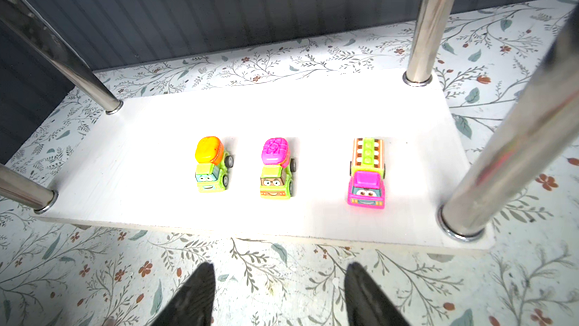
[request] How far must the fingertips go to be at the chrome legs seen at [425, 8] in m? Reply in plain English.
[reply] I'd put it at 0.245 metres.
